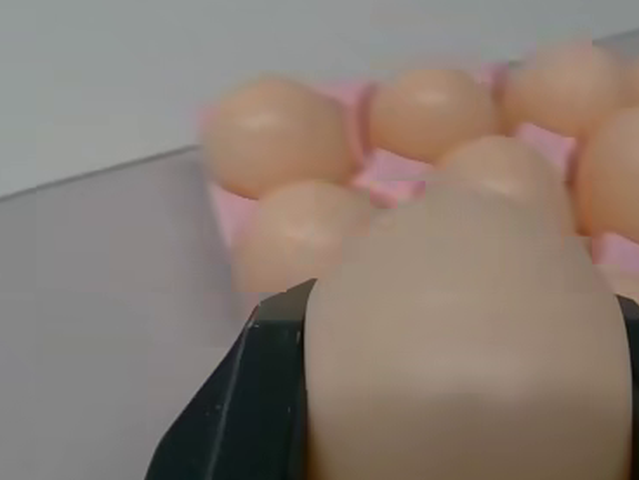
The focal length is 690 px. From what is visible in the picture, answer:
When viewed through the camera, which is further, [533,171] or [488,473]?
[533,171]

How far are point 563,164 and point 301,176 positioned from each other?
0.07 m

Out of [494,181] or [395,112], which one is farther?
[395,112]

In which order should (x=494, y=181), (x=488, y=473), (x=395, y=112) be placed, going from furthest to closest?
(x=395, y=112), (x=494, y=181), (x=488, y=473)

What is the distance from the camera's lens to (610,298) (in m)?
0.07

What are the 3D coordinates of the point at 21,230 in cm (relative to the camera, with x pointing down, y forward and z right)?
(-0.2, 19.8, -8.3)

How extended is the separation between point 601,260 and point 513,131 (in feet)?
0.18

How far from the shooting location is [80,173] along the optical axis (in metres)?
0.21

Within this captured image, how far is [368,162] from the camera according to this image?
0.613 ft

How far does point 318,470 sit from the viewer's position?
2.68 inches

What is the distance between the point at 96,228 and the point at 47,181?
2.5 centimetres

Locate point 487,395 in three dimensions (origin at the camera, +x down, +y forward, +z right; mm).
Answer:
(15, 63, 16)

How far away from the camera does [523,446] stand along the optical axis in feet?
0.20

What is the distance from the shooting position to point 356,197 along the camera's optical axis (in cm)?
16.2

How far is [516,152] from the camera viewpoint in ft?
0.55

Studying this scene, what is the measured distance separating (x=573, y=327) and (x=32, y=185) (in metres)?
0.18

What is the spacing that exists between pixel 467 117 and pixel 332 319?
12.6 centimetres

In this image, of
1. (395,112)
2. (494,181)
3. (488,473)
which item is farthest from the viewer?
(395,112)

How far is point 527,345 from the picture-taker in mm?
65

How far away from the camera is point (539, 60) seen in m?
0.20

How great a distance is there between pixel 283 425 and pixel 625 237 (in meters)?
0.14

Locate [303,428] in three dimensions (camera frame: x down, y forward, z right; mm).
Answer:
(19, 67, -2)
